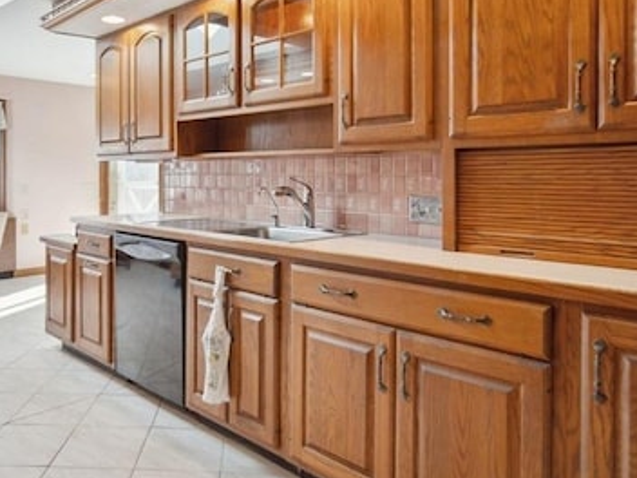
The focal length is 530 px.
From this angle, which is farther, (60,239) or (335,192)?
(60,239)

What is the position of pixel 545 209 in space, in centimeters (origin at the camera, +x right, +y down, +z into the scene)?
(74, -11, 189)

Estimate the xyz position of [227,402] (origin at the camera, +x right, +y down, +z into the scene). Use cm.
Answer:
(-40, 70, 231)

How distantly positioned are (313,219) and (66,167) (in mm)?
4599

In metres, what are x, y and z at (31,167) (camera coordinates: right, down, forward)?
(-3.35, -0.83, 5.78)

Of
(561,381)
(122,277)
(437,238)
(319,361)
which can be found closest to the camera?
(561,381)

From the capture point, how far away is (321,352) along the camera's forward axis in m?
1.97

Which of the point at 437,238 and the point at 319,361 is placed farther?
the point at 437,238

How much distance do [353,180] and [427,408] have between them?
121 centimetres

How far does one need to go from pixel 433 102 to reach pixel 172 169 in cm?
216

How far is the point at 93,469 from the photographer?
2.11 meters

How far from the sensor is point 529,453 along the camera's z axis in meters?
1.55

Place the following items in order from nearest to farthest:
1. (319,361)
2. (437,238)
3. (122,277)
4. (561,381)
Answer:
(561,381), (319,361), (437,238), (122,277)

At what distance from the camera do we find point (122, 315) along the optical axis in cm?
285

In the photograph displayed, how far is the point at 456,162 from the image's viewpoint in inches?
78.6

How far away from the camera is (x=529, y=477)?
1.55 m

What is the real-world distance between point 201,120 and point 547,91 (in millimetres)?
1972

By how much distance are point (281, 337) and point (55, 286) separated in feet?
6.80

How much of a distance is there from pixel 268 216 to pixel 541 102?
1.63m

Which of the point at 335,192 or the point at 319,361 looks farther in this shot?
the point at 335,192

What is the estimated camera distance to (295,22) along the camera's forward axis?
238 cm

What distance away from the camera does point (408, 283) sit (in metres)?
1.73

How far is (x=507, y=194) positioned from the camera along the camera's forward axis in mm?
1951
